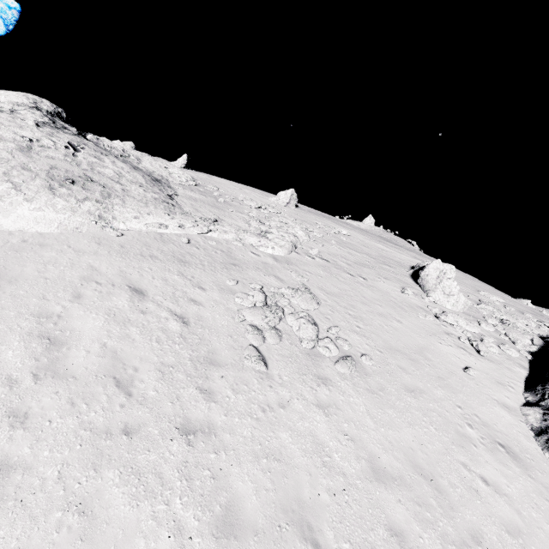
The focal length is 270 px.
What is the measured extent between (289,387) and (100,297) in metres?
7.45

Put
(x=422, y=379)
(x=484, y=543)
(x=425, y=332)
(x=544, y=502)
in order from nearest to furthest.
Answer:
(x=484, y=543)
(x=544, y=502)
(x=422, y=379)
(x=425, y=332)

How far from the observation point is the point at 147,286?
1134 centimetres

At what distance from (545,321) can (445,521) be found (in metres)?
25.2

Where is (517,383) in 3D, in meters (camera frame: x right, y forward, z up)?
(11.99, 13.53, -5.39)

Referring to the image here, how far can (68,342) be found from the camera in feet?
26.3

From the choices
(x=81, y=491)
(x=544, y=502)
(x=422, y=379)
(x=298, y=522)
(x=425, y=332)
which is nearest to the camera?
(x=81, y=491)

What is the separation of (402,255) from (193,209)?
75.3ft

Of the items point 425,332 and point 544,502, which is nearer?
point 544,502

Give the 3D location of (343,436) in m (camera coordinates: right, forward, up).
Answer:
(2.08, 8.26, -4.86)

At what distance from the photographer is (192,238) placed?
1673 cm

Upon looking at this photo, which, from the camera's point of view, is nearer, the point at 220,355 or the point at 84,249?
the point at 220,355

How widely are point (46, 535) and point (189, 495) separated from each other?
2435 mm

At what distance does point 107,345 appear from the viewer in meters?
8.37

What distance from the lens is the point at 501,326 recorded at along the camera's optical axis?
18531 mm

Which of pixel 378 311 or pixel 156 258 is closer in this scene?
pixel 156 258

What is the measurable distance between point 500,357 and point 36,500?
1987 centimetres

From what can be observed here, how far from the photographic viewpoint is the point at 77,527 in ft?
16.5

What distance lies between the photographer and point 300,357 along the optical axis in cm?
1055

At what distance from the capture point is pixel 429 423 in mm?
9711

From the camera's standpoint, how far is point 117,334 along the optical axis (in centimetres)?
882

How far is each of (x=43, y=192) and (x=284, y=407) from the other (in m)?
14.4

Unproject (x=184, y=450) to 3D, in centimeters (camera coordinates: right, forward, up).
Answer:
(-216, 662, -425)
